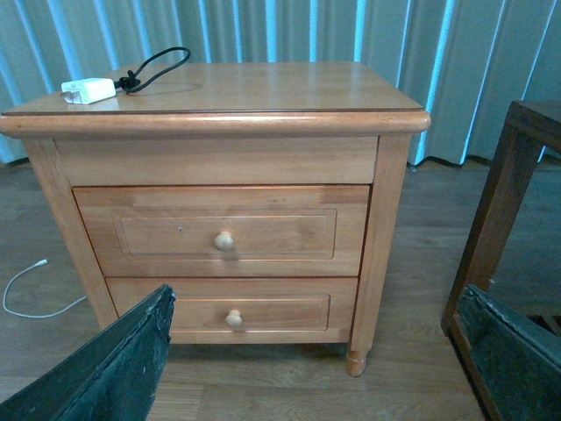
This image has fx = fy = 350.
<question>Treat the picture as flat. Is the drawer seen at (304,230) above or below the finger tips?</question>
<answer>Above.</answer>
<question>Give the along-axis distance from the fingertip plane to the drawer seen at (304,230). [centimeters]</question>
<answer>Approximately 32.1 centimeters.</answer>
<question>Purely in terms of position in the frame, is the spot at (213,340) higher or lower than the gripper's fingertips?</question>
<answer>Lower.</answer>
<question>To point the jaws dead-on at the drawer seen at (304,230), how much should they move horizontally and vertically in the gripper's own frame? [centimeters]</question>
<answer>Right: 2.3 centimeters; down: 18.4 centimeters.</answer>
